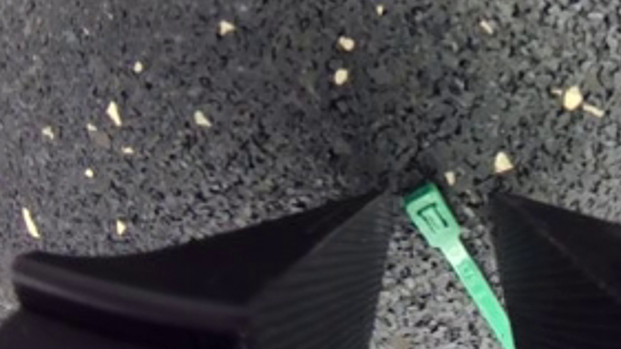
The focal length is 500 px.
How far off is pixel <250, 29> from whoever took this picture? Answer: Its depth is about 11.2 cm.
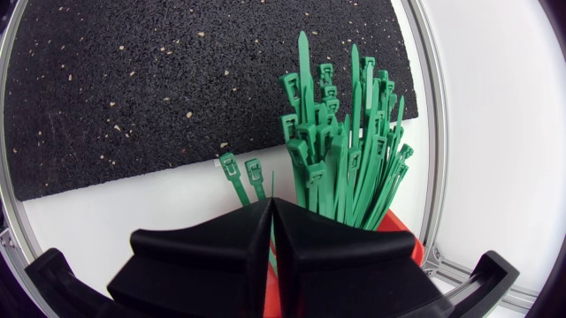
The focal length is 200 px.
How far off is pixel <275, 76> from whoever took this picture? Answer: Its depth is about 17.4 cm.
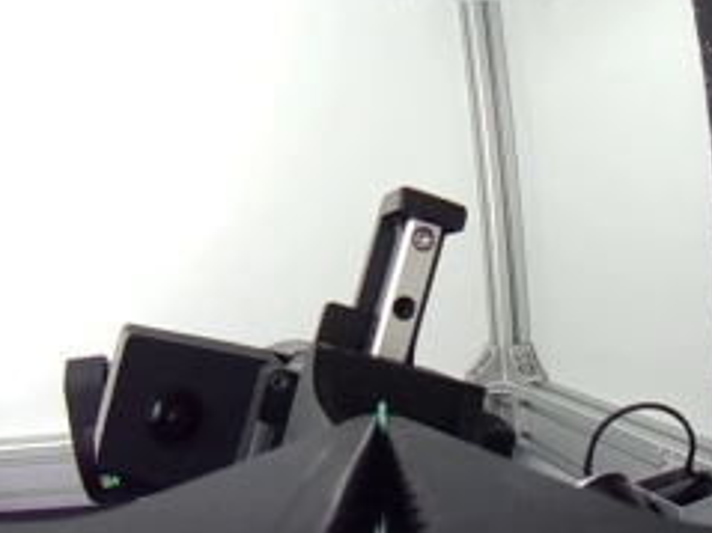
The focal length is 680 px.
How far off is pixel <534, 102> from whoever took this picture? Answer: Its depth is about 74.1 cm.
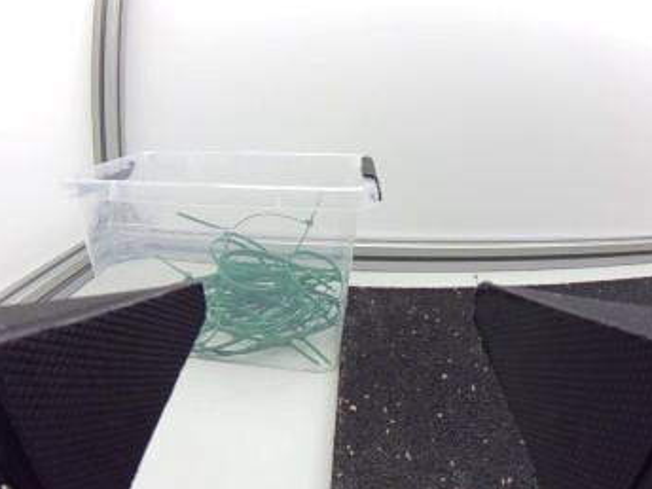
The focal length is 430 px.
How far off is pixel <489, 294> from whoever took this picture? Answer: Its depth is about 9.9 cm.
